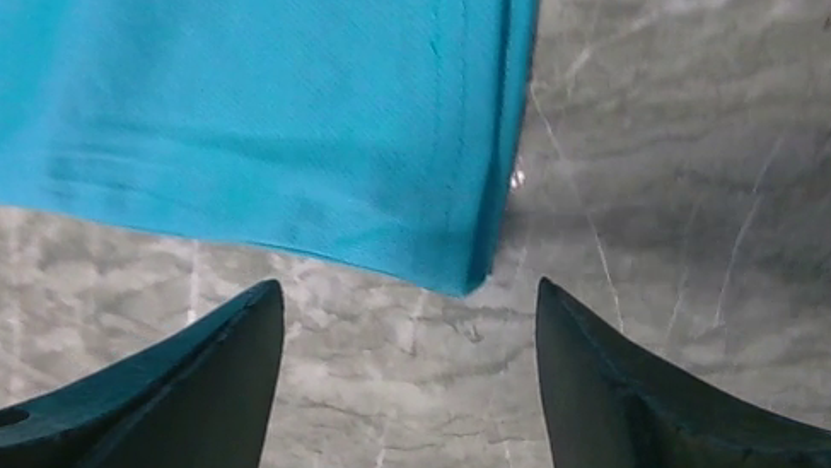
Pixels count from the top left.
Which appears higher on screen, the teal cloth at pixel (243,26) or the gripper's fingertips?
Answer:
the teal cloth at pixel (243,26)
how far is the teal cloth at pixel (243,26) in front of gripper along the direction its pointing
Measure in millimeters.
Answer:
~70 millimeters
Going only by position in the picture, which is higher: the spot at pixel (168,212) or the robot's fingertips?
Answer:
the spot at pixel (168,212)
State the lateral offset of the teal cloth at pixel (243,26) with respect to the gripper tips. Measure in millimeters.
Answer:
45 millimeters to the left
